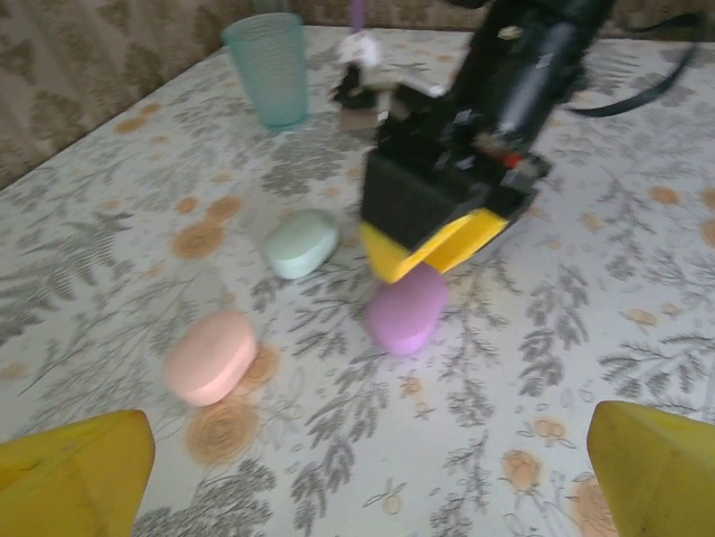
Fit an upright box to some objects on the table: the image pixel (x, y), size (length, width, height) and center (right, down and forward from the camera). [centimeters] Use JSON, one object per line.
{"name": "pink soap bar", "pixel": [218, 349], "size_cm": [5.6, 3.9, 2.7], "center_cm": [-8.5, 5.7, 26.3]}

